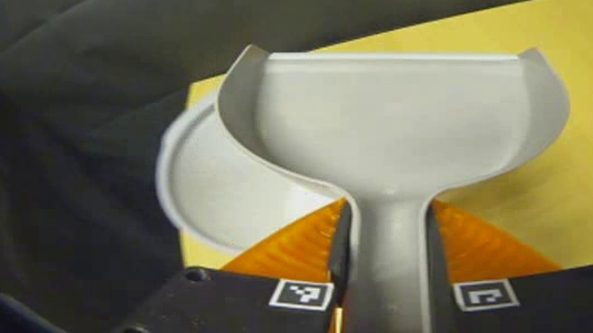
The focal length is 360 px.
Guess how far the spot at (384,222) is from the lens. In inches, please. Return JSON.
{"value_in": 5.3}
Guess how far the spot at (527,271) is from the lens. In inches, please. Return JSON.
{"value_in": 3.2}
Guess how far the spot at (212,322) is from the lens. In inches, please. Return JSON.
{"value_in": 2.8}
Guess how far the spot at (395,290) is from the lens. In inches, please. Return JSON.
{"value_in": 4.4}
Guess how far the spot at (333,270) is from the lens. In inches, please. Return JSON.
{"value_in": 3.9}
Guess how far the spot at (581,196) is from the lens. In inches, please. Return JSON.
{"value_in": 12.3}
